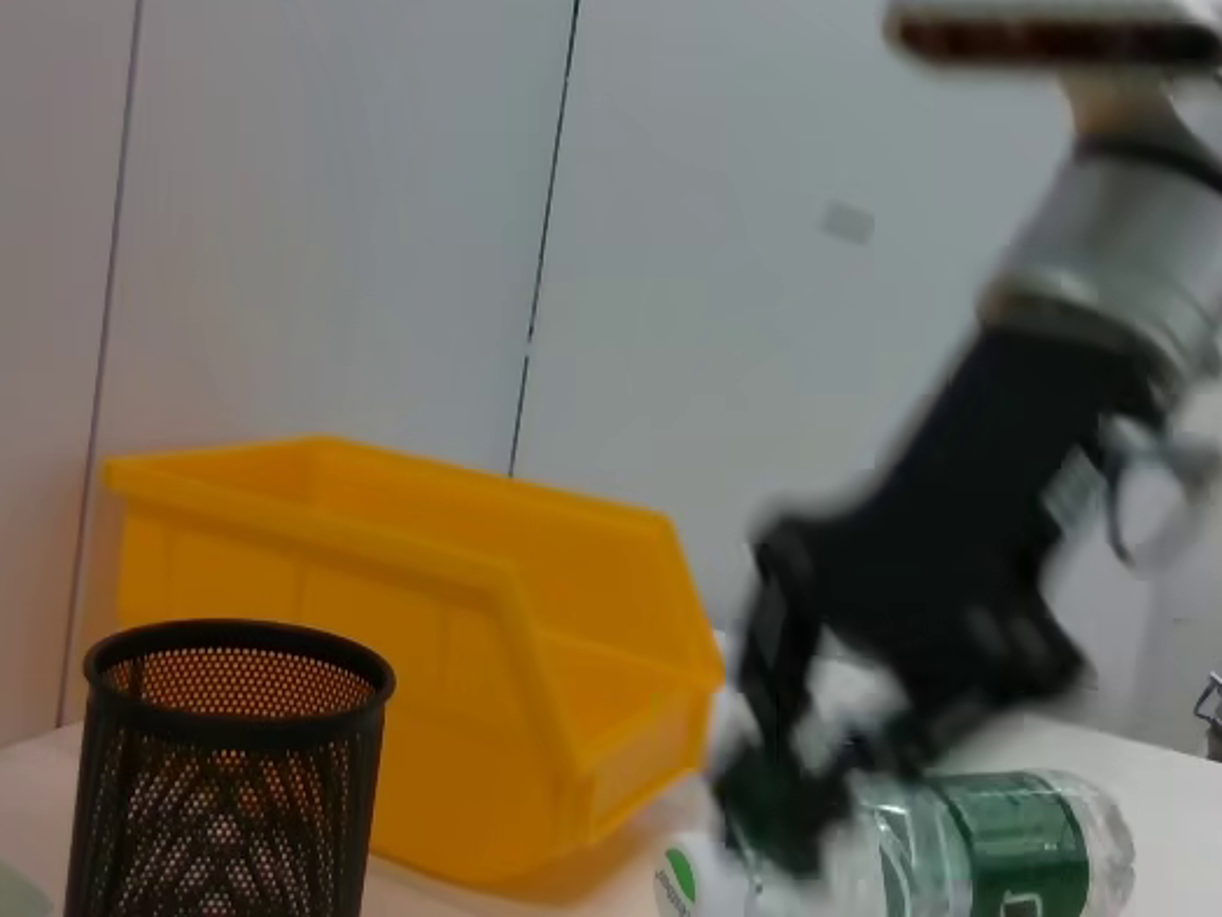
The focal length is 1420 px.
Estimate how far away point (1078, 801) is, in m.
0.513
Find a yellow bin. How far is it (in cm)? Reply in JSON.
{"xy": [416, 614], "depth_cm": 48.7}
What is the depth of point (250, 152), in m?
0.641
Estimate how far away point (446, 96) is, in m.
0.791
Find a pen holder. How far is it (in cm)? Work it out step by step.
Pixel: (232, 764)
Edge pixels: (81, 761), (376, 786)
Size in the image = √((376 - 81)² + (786 - 761)²) = 296 px
Actual size ≈ 7.5 cm
Depth = focal length · actual size / size in the image = 1420 · 7.5 / 296 = 36.0 cm
